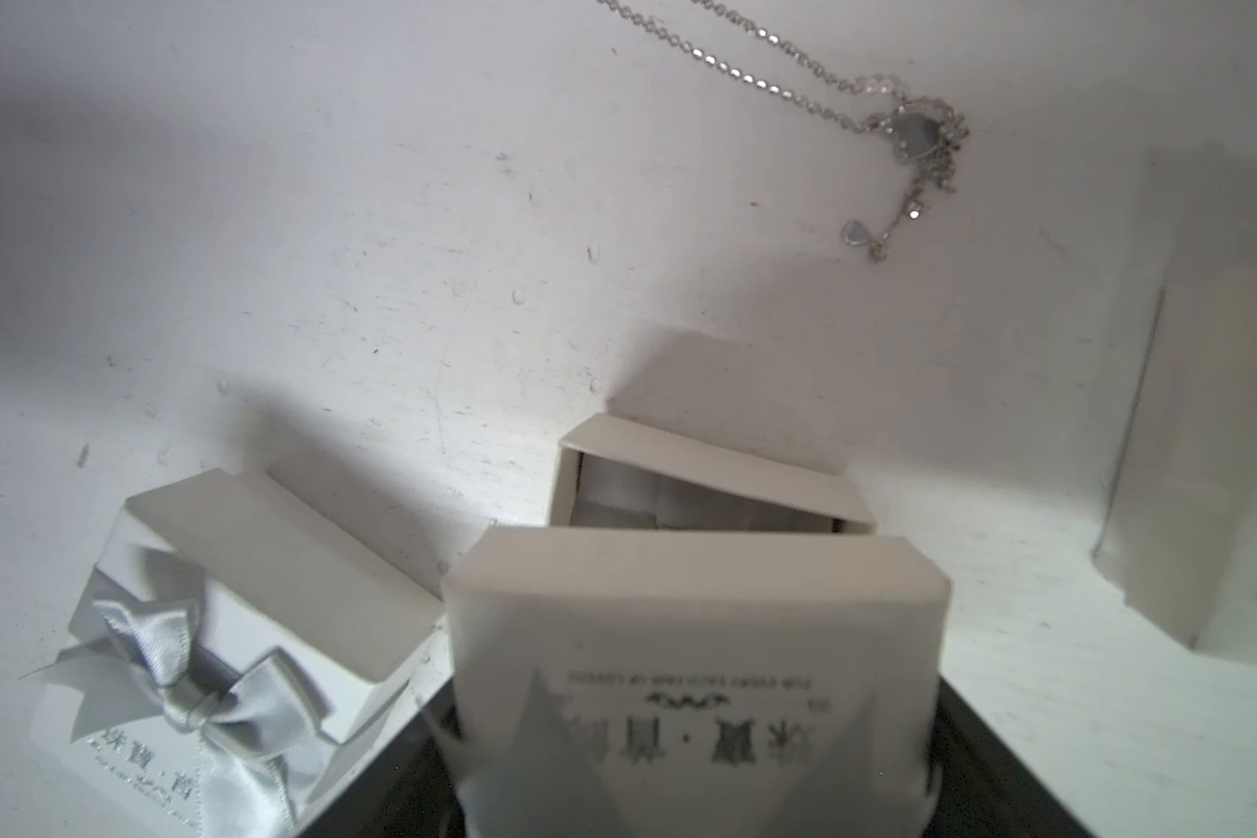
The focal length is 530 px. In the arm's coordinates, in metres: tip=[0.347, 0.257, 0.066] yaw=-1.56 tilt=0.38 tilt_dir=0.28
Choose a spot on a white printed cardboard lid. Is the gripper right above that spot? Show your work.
White printed cardboard lid: at (698, 649)
Spot straight below the gripper: (700, 681)
Error right in the image ~ 0.002 m
Error up in the image ~ 0.019 m
Image right, in the arm's axes = (cos(yaw), sin(yaw)) = (cos(-1.56), sin(-1.56)) = (0.011, -1.000)
Image up, in the arm's axes = (-sin(yaw), cos(yaw)) = (1.000, 0.011)
Move = error right * image right + error up * image up = 0.002 * (0.011, -1.000) + 0.019 * (1.000, 0.011) = (0.019, -0.002) m
Target = tip + move = (0.347, 0.257) + (0.019, -0.002) = (0.366, 0.255) m
Length of the move = sqrt(0.019**2 + (-0.002)**2) = 0.019 m
Lined up (within 0.02 m)? 0.019 < 0.02, so yes
